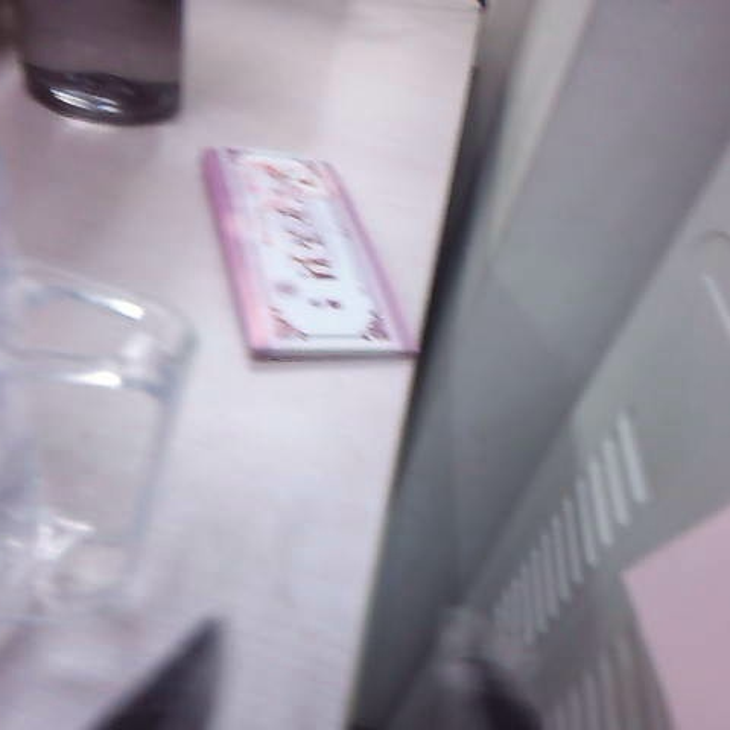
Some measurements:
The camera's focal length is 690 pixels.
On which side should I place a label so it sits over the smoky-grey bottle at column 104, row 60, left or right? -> Left.
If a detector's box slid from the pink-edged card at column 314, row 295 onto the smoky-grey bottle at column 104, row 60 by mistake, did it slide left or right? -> Left.
